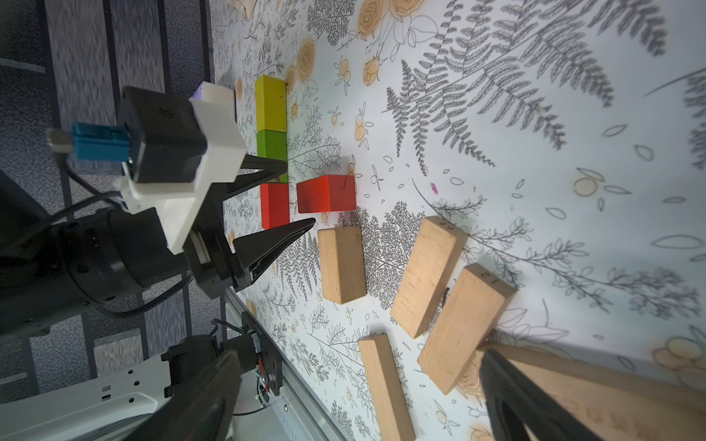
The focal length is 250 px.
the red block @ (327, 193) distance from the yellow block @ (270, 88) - 0.18 m.
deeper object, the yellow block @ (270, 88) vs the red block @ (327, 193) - The yellow block.
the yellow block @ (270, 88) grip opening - 0.04 m.
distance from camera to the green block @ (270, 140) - 0.31 m.
